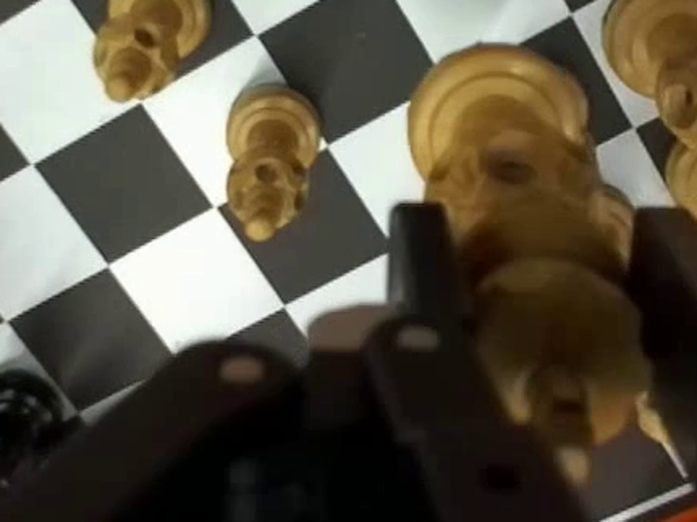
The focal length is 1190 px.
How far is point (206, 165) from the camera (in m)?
0.351
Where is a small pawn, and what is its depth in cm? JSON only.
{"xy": [272, 128], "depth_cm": 33.1}
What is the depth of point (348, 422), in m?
0.120
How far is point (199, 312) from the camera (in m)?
0.370
